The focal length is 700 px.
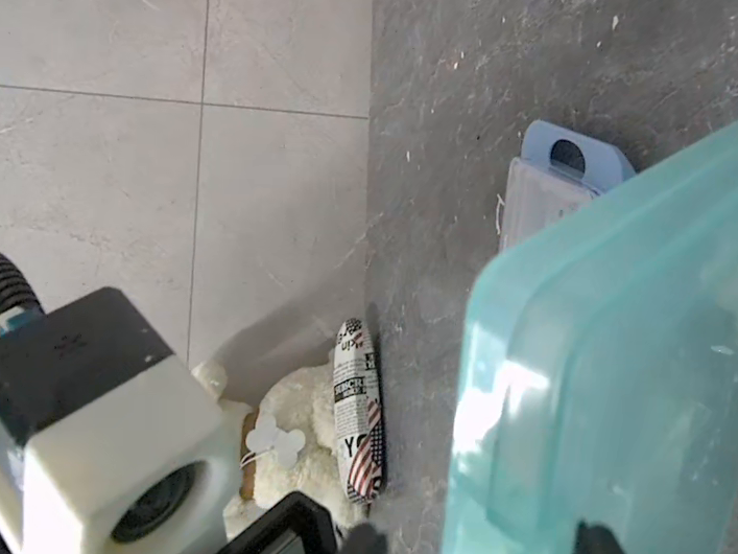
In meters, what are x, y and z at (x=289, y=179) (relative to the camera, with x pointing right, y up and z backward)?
(-0.087, 0.112, -0.840)

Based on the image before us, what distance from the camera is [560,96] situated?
37.9 cm

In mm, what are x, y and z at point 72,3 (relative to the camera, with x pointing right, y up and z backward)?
(-310, 277, -779)

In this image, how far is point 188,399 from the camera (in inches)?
5.82

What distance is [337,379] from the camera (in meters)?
0.73

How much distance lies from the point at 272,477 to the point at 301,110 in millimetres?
373

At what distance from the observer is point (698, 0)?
265 mm

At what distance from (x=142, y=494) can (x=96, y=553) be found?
0.01 m

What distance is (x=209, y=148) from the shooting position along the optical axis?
0.82 meters

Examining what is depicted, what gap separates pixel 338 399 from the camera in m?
0.73

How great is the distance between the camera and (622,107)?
322 mm

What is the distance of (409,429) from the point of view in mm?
637

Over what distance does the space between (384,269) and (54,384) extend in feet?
1.89

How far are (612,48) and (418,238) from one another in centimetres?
30.8

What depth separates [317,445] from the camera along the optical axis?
76.2cm

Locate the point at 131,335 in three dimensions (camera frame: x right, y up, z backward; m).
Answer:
(-0.047, -0.009, -0.158)

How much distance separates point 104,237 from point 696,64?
675mm
